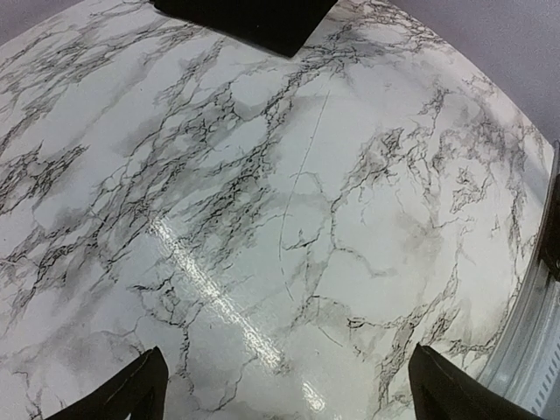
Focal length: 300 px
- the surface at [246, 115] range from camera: 25.4 cm
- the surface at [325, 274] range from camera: 21.0 cm
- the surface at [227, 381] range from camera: 16.9 cm
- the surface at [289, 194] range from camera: 23.0 cm
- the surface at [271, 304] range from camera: 19.5 cm
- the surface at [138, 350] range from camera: 16.5 cm
